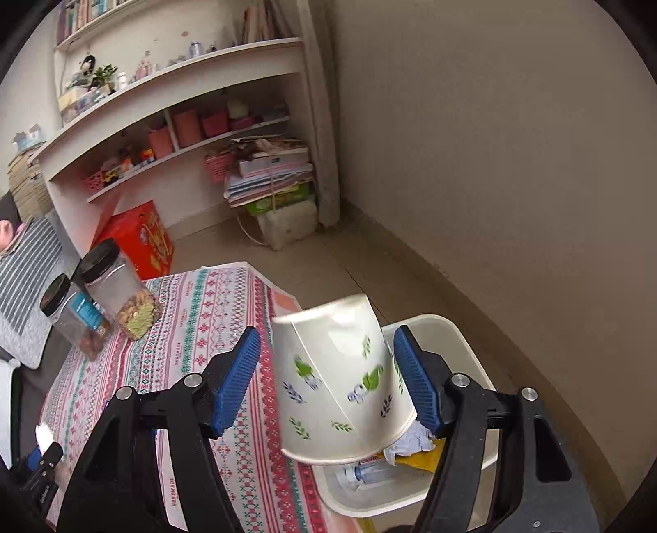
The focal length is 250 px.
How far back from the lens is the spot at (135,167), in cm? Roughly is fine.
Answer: Around 74 centimetres.
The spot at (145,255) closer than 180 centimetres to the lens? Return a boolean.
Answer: true
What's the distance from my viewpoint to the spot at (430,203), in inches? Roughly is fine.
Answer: Close to 23 inches.
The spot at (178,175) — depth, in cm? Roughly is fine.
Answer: It's 98 centimetres away.
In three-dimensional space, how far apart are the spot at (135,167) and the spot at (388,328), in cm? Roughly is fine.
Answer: roughly 107 centimetres
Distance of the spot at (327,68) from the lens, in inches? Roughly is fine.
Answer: 26 inches.
